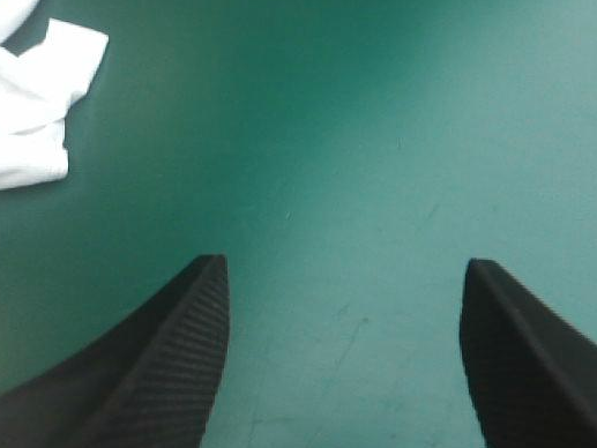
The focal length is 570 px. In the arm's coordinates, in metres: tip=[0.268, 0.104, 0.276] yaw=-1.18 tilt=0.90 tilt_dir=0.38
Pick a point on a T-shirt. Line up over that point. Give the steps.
T-shirt: at (23, 94)
Where the gripper would land: (334, 411)
Offset right in the picture: about -0.203 m
Offset up in the picture: about 0.182 m
Picture right, in the arm's axes = (cos(yaw), sin(yaw)) = (cos(-1.18), sin(-1.18)) = (0.381, -0.925)
Picture up, in the arm's axes = (-sin(yaw), cos(yaw)) = (0.925, 0.381)
Move = offset right * picture right + offset up * picture up = -0.203 * (0.381, -0.925) + 0.182 * (0.925, 0.381) = (0.091, 0.257) m
Goal = tip + move = (0.268, 0.104) + (0.091, 0.257) = (0.359, 0.361) m
Distance to move = sqrt(0.091^2 + 0.257^2) = 0.273 m
Lined up before the move (within 0.02 m)? 0.273 >= 0.02, so no
